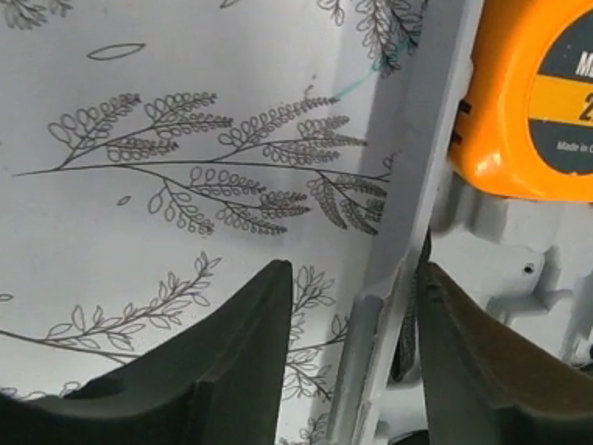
(1) From where this photo was taken, how far away is the round orange tape measure at (573, 72)? Roughly is fine.
Solution: 0.12 m
(2) So which is further, the surface at (318, 266) or the surface at (332, 28)?
Solution: The surface at (318, 266)
(3) please estimate depth for the surface at (100, 109)
Roughly is fine.
Solution: 0.13 m
(4) Can you tell how far the surface at (262, 109) is from the camera? Roughly is fine.
Solution: 0.14 m
(5) i need the depth for the surface at (568, 266)
Roughly is fine.
Solution: 0.17 m
